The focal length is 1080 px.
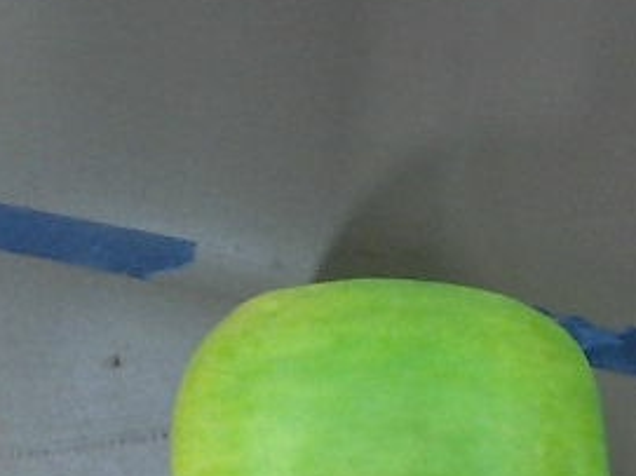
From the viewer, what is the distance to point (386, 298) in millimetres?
175

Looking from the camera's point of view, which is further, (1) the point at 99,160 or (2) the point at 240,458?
(1) the point at 99,160

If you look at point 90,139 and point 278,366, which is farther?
point 90,139

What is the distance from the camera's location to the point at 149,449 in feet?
0.774

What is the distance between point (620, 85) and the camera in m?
0.200

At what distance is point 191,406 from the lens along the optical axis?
0.588ft

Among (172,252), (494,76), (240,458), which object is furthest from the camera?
(172,252)

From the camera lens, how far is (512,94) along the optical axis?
20.5 cm

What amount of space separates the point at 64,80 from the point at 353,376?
98mm

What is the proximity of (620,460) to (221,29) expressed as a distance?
117mm

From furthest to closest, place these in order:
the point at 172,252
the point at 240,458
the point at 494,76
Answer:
the point at 172,252 → the point at 494,76 → the point at 240,458

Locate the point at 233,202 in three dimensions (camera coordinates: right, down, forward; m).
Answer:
(-0.017, -0.007, 0.222)

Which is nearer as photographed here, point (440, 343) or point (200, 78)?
point (440, 343)

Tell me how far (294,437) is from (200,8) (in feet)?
0.307

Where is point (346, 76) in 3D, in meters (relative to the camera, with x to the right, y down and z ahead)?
(0.006, -0.031, 0.212)

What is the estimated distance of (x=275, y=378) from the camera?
16.8 cm

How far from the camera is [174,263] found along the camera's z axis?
0.746 feet

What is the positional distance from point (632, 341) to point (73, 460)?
121mm

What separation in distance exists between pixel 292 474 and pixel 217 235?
73 mm

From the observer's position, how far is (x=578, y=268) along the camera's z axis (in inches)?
8.17

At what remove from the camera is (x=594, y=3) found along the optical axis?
0.199m

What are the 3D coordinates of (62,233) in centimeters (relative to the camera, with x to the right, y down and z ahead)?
(-5.2, -0.1, 23.2)

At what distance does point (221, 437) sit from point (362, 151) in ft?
0.226
